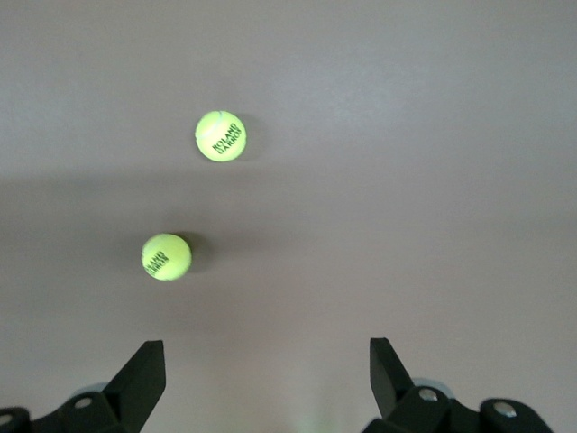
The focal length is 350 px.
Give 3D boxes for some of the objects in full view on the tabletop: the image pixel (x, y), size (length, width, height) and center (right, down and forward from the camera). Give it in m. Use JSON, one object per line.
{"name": "yellow tennis ball", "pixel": [165, 256], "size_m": [0.064, 0.059, 0.059], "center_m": [-0.176, 0.054, 0.519]}

